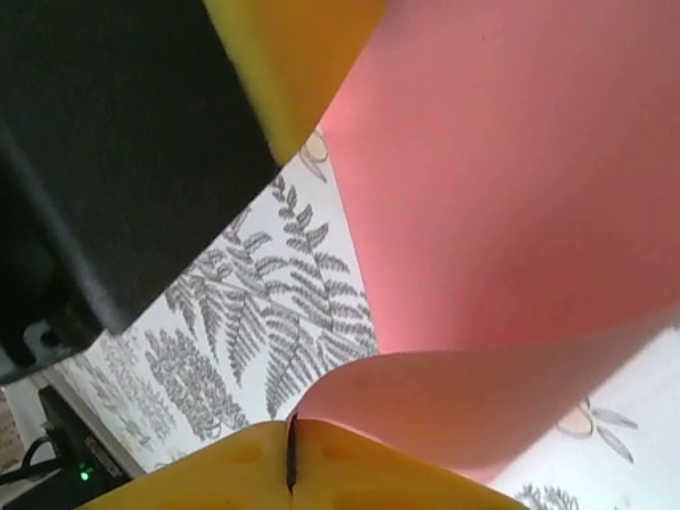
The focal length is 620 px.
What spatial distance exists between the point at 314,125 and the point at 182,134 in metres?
0.020

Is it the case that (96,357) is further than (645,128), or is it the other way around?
(96,357)

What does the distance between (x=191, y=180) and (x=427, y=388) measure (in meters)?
0.072

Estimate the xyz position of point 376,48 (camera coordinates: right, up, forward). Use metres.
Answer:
(0.007, 0.038, 0.114)

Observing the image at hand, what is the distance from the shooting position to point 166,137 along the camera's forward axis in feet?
0.247

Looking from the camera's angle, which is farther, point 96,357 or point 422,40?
point 96,357

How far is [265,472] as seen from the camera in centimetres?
7.4

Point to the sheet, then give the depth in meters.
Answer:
(566, 118), 0.095 meters

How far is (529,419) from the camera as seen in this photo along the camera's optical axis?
12.3 cm

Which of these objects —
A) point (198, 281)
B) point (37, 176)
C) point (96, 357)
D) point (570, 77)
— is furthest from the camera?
point (96, 357)

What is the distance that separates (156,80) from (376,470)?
0.175 feet

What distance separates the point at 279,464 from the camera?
7.6 cm

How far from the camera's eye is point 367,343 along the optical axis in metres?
0.155

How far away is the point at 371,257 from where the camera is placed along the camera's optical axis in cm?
13.8

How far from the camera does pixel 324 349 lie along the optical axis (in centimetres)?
17.0

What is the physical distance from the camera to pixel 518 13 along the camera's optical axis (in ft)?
0.305

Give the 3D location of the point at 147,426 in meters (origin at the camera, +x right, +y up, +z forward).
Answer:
(-0.100, -0.089, 0.321)

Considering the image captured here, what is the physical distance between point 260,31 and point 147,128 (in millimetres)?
19
